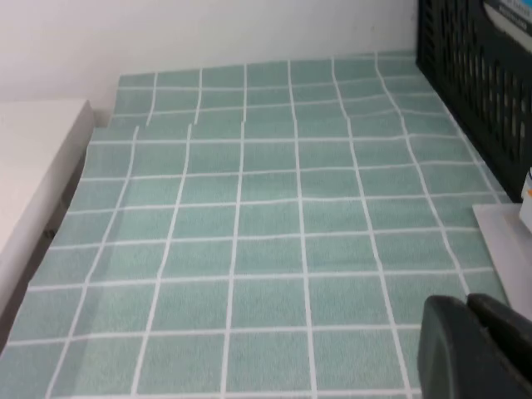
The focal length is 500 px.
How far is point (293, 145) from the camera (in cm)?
45.4
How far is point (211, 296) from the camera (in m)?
0.33
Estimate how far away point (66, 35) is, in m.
0.55
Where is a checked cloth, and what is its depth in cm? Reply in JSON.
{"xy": [266, 233], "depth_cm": 36.8}
